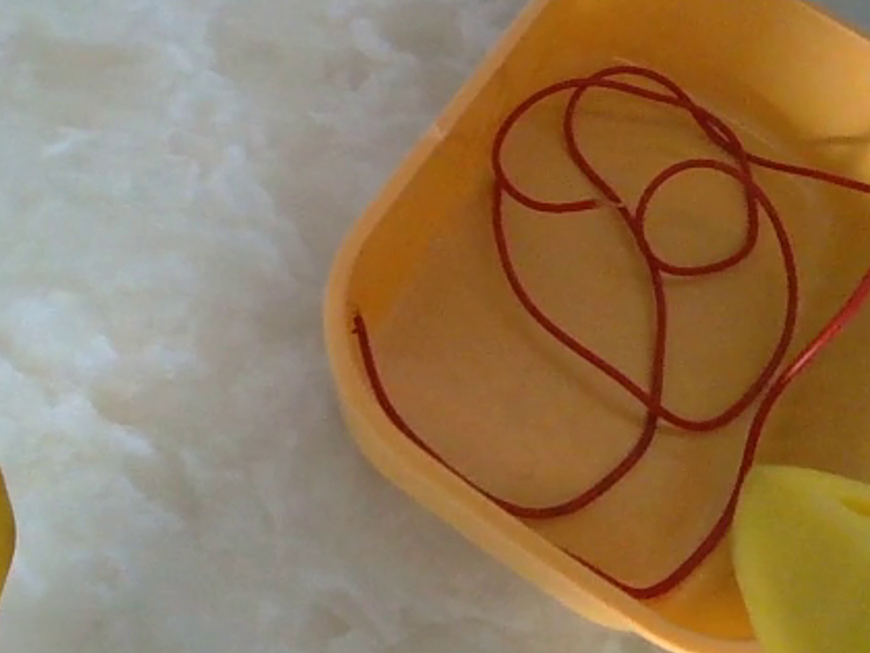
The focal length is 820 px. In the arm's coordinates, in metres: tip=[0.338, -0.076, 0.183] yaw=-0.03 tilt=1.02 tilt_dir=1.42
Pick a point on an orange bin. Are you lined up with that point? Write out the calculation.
Orange bin: pixel (514, 409)
Where the gripper would land if it went straight down: (249, 628)
Error right in the image ≈ 0.084 m
Error up in the image ≈ 0.070 m
Image right, in the arm's axes = (cos(yaw), sin(yaw)) = (cos(-0.03), sin(-0.03)) = (1.000, -0.030)
Image up, in the arm's axes = (-sin(yaw), cos(yaw)) = (0.030, 1.000)
Move = error right × image right + error up × image up = 0.084 × (1.000, -0.030) + 0.070 × (0.030, 1.000) = (0.086, 0.067) m
Target = tip + move = (0.338, -0.076) + (0.086, 0.067) = (0.424, -0.009) m
Length of the move = √(0.086² + 0.067²) = 0.109 m
Lined up (within 0.02 m)? 0.109 ≥ 0.02, so no
